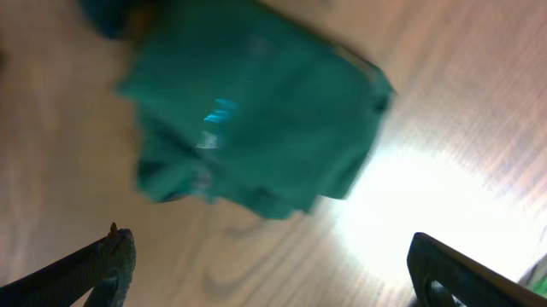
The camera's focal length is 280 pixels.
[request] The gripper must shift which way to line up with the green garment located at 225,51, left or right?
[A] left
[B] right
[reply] [A] left
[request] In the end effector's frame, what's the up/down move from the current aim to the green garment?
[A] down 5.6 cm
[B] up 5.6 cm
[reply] [B] up 5.6 cm
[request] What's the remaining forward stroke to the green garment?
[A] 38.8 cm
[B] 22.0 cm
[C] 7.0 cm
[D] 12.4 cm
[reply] [D] 12.4 cm
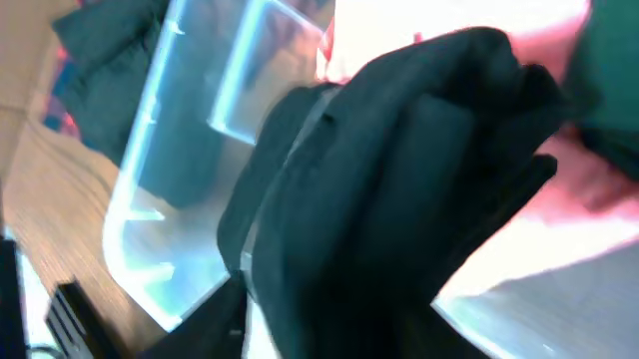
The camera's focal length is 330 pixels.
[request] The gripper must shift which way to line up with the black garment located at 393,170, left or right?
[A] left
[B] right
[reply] [B] right
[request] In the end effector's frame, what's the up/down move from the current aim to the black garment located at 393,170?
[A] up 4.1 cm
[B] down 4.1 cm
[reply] [A] up 4.1 cm
